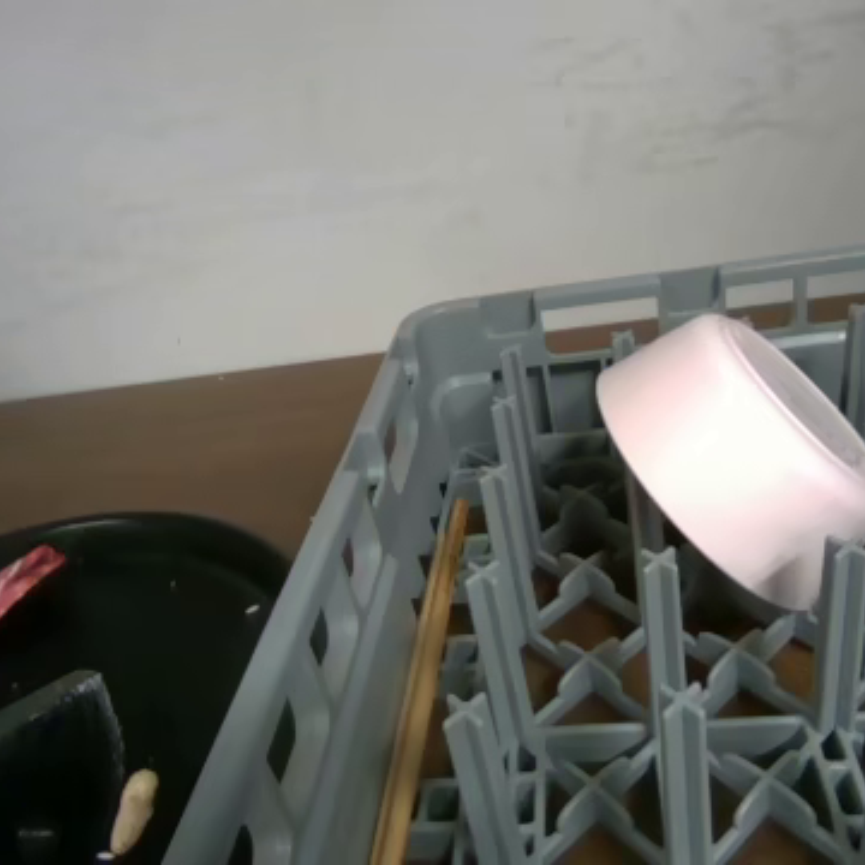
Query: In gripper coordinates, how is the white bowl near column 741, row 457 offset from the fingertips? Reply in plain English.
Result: The TCP reaches the white bowl near column 741, row 457 after a tool-frame translation of 3.3 in to the right, 1.7 in down and 6.2 in forward.
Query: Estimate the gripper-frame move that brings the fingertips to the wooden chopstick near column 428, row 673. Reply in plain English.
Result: You'd move 0.8 in to the left, 5.3 in down and 6.2 in forward.
